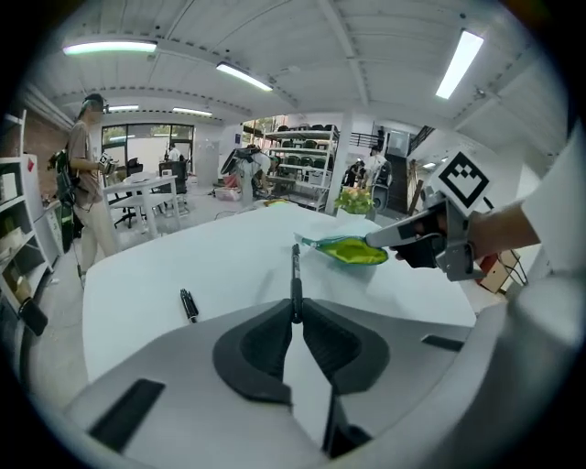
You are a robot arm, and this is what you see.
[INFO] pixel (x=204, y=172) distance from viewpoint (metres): 4.64
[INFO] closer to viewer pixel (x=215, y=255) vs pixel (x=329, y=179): pixel (x=215, y=255)
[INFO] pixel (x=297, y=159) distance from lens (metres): 3.20
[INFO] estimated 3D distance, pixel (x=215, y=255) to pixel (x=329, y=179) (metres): 3.42
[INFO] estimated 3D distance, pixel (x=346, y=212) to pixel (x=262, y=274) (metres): 0.31
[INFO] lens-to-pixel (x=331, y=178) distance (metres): 3.24
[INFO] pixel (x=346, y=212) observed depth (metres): 0.40
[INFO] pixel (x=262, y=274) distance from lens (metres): 0.22
